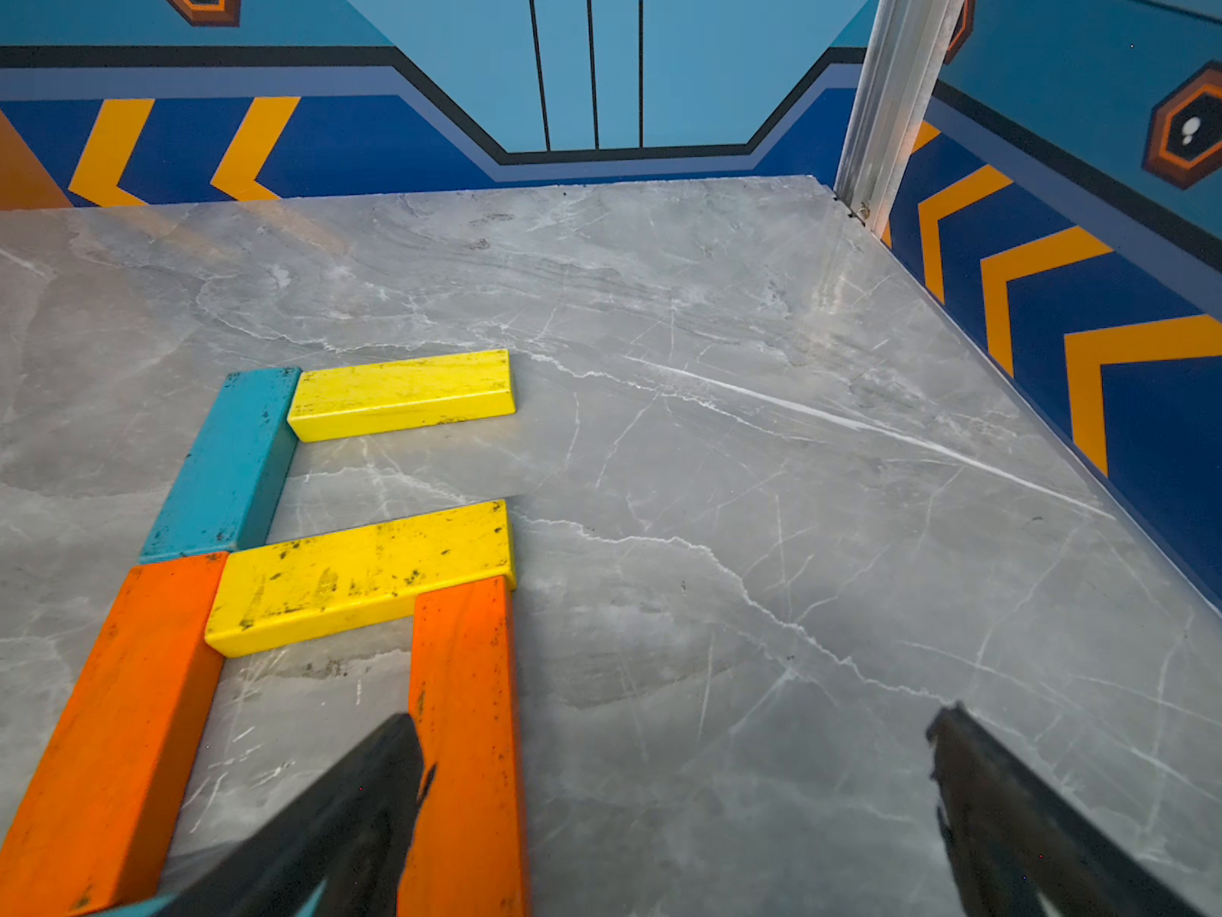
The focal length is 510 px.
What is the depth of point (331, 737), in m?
0.152
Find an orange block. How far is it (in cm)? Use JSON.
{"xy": [80, 861], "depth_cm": 12.0}
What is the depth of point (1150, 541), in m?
0.279
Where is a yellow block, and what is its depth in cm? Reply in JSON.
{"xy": [330, 584], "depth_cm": 16.7}
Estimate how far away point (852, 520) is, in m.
0.216
